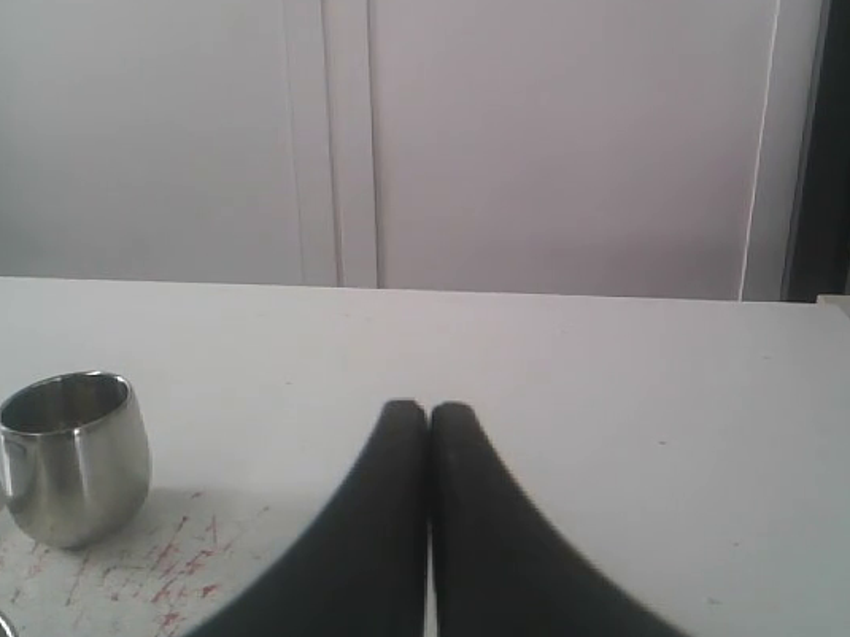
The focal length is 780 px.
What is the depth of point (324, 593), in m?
0.066
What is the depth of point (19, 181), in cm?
126.5
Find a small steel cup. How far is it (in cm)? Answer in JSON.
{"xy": [72, 455], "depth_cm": 40.3}
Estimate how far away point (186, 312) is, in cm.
74.5
